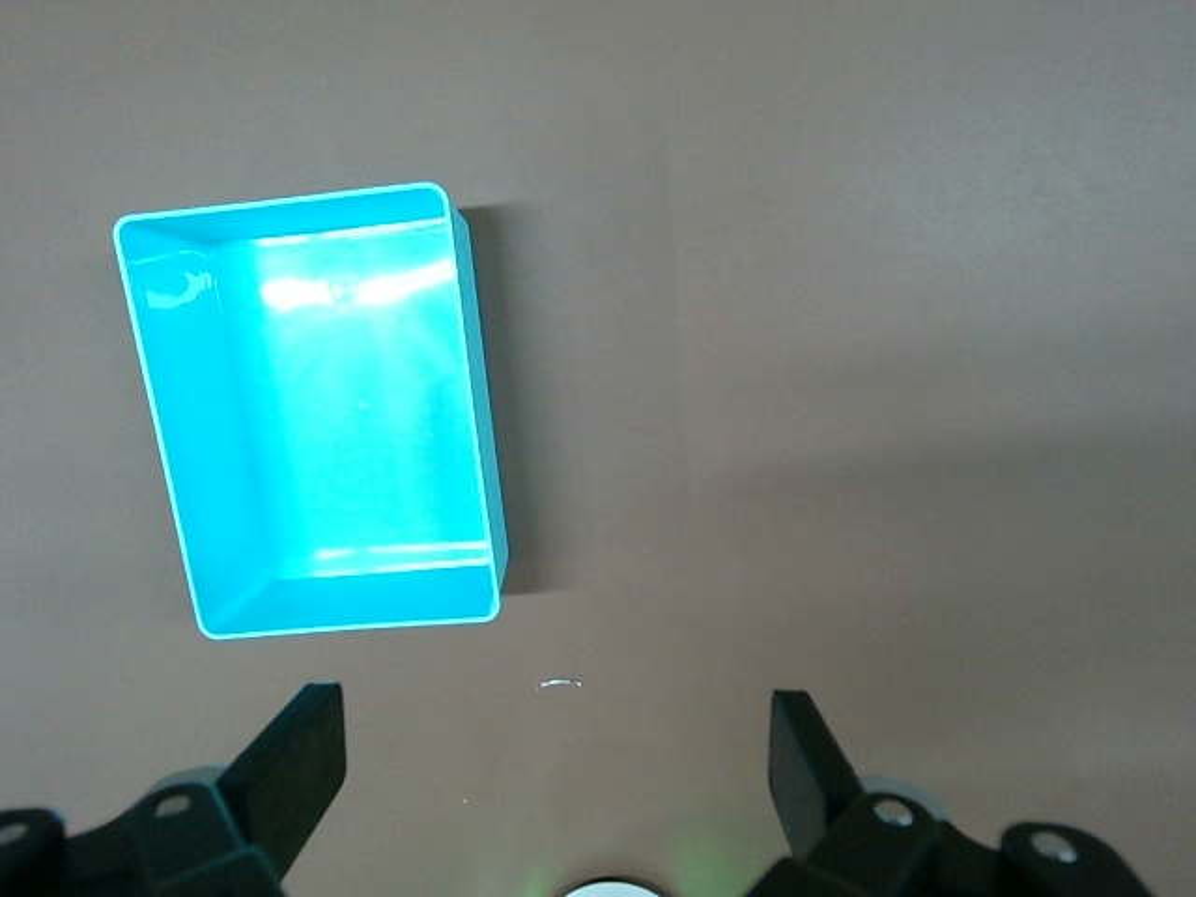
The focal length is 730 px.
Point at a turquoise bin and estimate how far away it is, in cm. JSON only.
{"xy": [309, 331], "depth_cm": 61.6}
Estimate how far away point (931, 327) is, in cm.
59.6
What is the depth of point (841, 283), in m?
0.592
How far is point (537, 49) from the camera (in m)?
0.565
